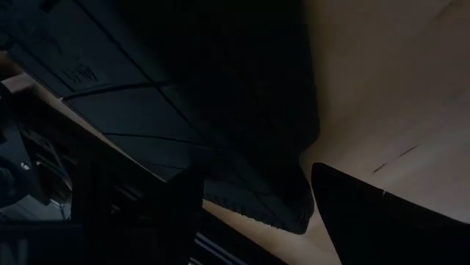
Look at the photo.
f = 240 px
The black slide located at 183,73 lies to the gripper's left.
